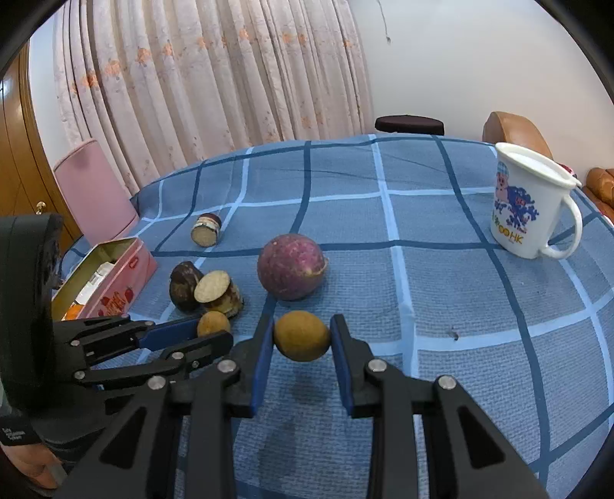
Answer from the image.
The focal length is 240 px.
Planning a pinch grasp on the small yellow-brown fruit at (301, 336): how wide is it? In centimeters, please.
Looks like 2.8 centimeters.

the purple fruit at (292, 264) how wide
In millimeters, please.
Around 49 millimeters, I'd say.

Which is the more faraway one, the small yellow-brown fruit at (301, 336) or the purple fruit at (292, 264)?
The purple fruit is further away.

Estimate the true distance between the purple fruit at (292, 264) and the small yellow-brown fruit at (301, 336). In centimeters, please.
Approximately 6.2 centimeters.

